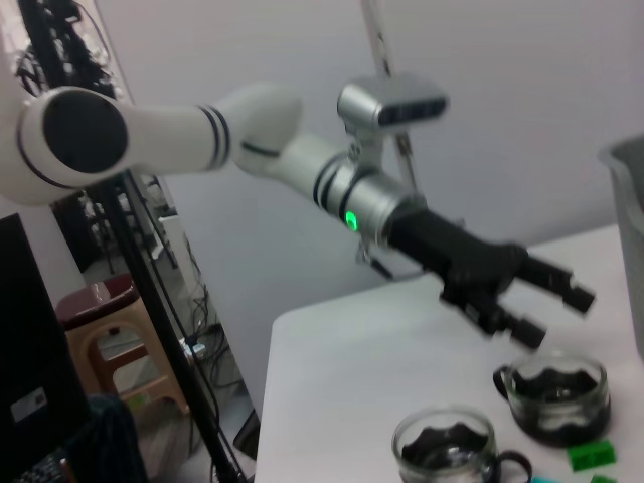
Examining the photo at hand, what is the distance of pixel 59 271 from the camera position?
3106 mm

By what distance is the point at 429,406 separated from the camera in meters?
0.55

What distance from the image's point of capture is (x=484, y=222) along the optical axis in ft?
2.66

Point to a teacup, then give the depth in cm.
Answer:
(556, 393), 48.4 cm

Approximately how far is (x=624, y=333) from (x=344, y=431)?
27.4 cm

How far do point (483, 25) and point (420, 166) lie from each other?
17.9cm

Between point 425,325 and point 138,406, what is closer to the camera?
point 425,325

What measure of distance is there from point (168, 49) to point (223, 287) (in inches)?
12.54

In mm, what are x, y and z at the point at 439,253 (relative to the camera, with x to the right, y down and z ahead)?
(90, 7, 490)

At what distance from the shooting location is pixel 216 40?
0.72 m

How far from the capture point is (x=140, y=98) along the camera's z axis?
2.483 feet

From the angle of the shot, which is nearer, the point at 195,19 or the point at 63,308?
the point at 195,19

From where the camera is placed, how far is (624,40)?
734 millimetres

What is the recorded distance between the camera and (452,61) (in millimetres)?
730

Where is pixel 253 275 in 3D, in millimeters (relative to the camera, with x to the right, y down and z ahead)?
(-104, 42, 844)

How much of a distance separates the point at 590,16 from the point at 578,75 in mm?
68

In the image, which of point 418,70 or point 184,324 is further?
point 184,324

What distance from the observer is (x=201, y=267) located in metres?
0.84
